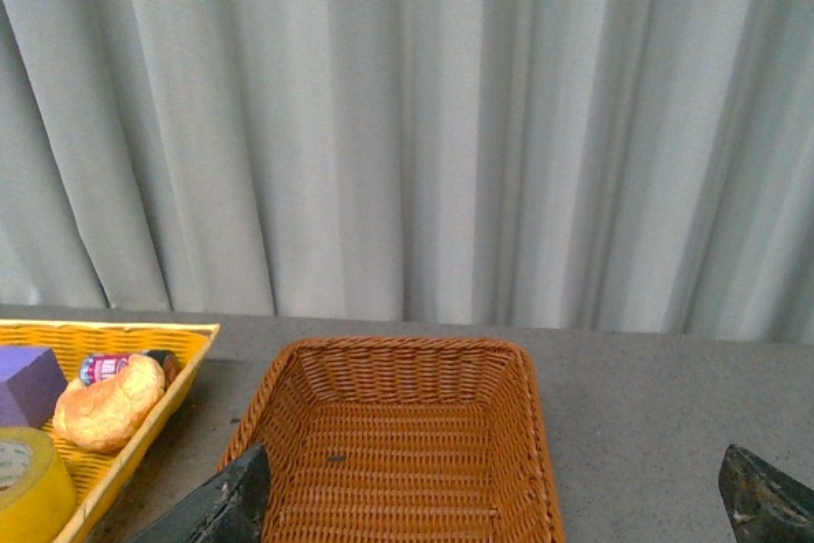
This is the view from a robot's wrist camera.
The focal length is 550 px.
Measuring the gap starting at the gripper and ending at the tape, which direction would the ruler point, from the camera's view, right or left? Left.
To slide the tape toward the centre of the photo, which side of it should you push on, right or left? Left.
